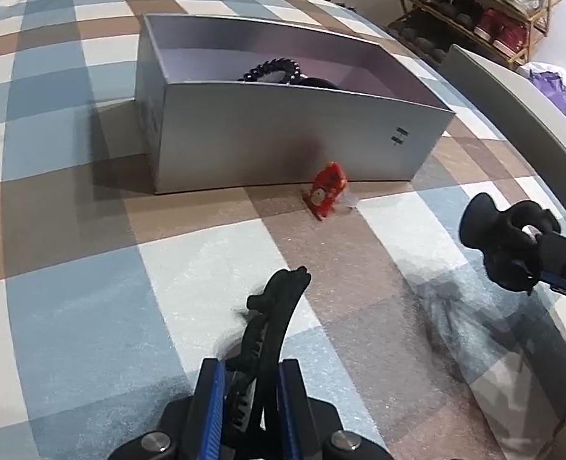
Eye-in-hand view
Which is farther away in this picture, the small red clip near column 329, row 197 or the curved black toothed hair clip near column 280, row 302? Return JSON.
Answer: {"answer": "small red clip"}
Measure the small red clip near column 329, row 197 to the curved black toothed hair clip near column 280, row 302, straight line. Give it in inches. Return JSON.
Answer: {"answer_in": 3.1}
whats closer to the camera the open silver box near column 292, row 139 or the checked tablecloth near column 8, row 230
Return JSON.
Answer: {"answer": "checked tablecloth"}
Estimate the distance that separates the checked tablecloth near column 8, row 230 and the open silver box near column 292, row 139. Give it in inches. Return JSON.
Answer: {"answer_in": 5.8}
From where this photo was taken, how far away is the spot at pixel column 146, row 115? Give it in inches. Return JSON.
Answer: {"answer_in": 7.3}
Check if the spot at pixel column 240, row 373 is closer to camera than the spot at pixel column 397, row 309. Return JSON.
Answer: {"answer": true}
